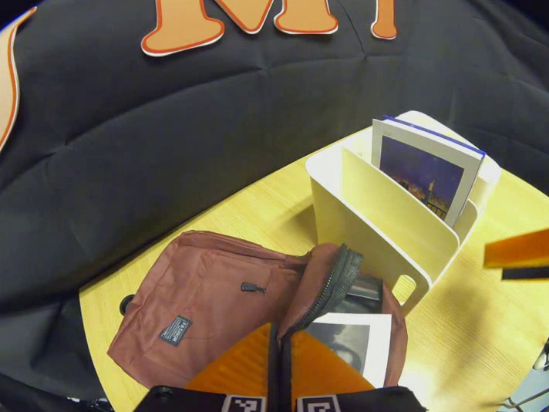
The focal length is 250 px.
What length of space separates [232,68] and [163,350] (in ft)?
1.653

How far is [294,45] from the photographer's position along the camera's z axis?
38.9 centimetres

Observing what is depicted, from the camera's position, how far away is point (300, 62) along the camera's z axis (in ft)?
1.396

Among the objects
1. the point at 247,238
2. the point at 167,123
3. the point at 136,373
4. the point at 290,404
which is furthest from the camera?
the point at 247,238

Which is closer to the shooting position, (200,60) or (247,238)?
(200,60)

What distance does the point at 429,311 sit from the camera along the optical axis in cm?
31.7

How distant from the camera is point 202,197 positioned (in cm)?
51.0

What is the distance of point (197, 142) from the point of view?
40.8cm

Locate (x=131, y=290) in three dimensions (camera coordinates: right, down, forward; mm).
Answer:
(-315, 201, 443)

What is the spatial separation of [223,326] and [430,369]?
1.106 ft

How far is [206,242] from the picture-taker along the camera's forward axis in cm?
38.1

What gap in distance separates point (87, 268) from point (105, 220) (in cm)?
15.3

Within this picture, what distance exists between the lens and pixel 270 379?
74 millimetres

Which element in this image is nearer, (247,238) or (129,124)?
(129,124)

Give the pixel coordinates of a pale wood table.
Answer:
[472,335]

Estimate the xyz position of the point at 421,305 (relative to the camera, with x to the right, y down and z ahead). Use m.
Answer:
(0.250, 0.181, 0.330)

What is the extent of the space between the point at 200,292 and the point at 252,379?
0.288m

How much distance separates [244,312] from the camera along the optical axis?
0.319 metres
